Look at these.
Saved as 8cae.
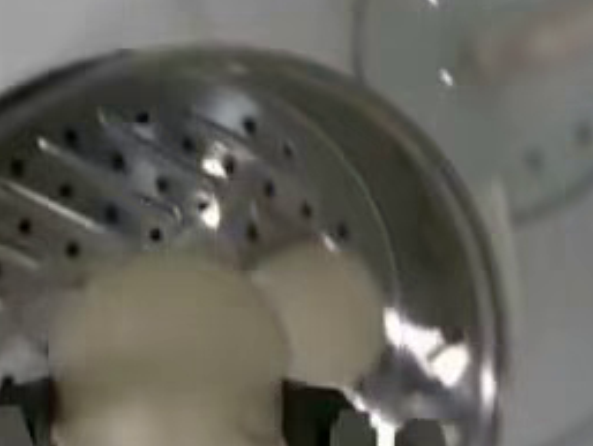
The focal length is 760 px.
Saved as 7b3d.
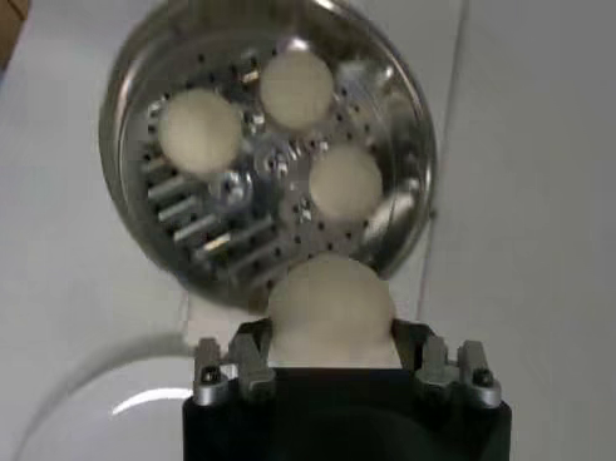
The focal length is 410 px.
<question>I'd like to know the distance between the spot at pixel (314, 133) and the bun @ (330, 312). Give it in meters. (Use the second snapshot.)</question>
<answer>0.250 metres</answer>
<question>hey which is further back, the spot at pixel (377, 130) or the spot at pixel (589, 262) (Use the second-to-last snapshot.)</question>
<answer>the spot at pixel (589, 262)</answer>
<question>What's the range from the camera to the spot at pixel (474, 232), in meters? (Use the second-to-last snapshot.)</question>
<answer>0.355 metres</answer>
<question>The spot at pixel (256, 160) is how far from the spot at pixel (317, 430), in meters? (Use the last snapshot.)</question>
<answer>0.318 metres</answer>
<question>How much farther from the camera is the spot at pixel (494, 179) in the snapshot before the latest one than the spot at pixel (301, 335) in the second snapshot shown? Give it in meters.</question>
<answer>0.402 metres</answer>
